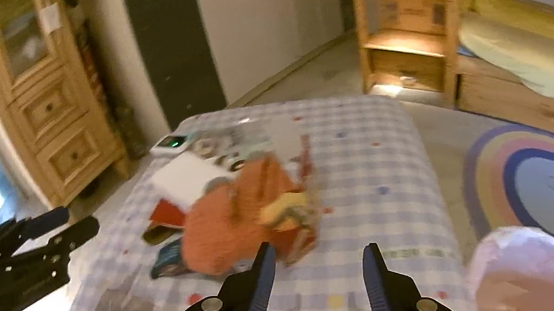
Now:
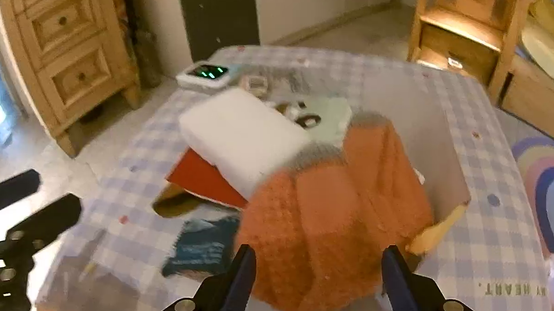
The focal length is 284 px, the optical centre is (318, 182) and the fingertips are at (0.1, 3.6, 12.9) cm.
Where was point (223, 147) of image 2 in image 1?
[177, 192]
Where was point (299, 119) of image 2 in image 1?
[233, 165]
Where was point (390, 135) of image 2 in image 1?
[270, 163]
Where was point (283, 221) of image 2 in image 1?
[200, 230]
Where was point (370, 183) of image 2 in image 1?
[252, 195]
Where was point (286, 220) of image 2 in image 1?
[201, 229]
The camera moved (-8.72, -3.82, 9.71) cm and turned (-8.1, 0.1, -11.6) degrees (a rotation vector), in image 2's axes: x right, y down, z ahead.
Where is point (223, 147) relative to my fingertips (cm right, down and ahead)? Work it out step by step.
Same point in image 1: (177, 192)
Lens distortion: too large to triangulate
Depth by eye ≈ 20.1 cm
Right of the camera ≈ -7.0 cm
Down from the camera ≈ -2.6 cm
Offset = (right, down, depth) - fingertips = (-7.0, -2.6, 20.1) - (0.1, 3.6, 12.9) = (-7.1, -6.2, 7.2) cm
Between the fingers? no
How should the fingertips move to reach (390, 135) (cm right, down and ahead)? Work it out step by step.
Same point in image 1: (270, 163)
Lens distortion: small
With the camera's turn undone = (270, 163) rotated by (8.1, -0.1, 11.6) degrees = (277, 113)
Shift in x = 277 - 390 = -113 px
Pixels from centre = 277 - 318 = -41 px
Depth = (focal length × move right - pixels from centre × move ahead) / shift = (284 × (-8.72) - (-41) × 9.71) / (-113) = (-2476.48 - (-398.11)) / (-113) = -2078.37 / (-113) = 18.4 cm
Right of the camera ≈ 4.8 cm
Down from the camera ≈ -3.2 cm
Offset = (right, down, depth) - fingertips = (4.8, -3.2, 18.4) - (0.1, 3.6, 12.9) = (4.7, -6.8, 5.5) cm
Between the fingers? no
